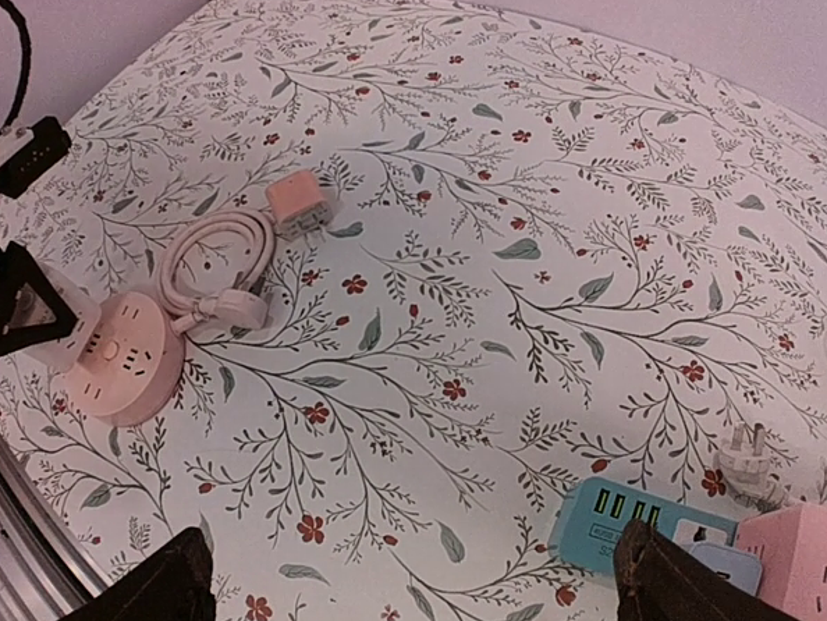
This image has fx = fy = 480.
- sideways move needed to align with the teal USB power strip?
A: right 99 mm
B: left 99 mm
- A
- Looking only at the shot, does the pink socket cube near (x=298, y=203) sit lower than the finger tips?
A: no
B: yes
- A
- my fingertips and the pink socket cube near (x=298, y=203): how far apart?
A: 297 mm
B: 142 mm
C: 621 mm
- A
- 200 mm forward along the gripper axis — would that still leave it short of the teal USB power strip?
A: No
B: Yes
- A
